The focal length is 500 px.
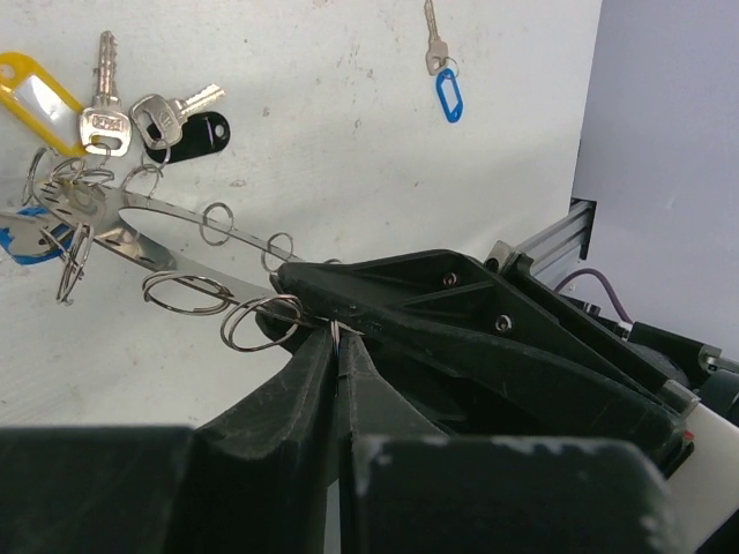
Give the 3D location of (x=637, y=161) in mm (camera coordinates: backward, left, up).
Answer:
(-677, -359, 155)

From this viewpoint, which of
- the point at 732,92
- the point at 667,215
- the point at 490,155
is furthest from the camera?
the point at 667,215

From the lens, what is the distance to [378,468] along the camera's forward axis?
0.032 metres

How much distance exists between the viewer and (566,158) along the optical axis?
63.2cm

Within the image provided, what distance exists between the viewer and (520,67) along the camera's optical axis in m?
0.486

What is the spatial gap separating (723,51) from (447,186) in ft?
1.309

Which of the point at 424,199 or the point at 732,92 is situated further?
the point at 732,92

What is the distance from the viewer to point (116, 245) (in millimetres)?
234

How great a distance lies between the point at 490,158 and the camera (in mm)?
495

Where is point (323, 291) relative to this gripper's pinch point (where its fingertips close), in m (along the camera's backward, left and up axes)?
(-0.003, 0.005, 0.014)

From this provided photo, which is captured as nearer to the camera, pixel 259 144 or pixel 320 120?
pixel 259 144

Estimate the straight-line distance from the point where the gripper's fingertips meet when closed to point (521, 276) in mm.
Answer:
85

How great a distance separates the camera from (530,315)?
0.170 metres

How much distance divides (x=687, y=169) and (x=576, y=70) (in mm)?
203

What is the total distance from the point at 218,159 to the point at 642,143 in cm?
60.0

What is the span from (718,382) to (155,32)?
30.0cm

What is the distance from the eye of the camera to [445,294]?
17.3cm

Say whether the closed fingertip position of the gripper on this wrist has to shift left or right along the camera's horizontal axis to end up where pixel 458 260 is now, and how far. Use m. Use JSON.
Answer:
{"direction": "right", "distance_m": 0.044}

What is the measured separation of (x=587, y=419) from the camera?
145 millimetres

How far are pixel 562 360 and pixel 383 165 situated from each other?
0.259 m

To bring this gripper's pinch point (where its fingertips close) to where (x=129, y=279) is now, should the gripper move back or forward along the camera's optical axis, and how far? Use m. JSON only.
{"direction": "forward", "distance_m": 0.109}

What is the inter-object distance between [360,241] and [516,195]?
25.2cm

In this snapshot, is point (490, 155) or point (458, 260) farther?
point (490, 155)

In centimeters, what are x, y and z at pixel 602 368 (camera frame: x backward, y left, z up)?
(-15.5, -7.2, -2.8)

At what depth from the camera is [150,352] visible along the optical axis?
11.01 inches

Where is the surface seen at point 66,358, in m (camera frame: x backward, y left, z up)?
(-0.245, 0.153, -0.041)

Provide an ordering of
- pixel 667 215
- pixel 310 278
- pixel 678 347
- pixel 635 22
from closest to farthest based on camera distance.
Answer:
pixel 310 278, pixel 678 347, pixel 635 22, pixel 667 215
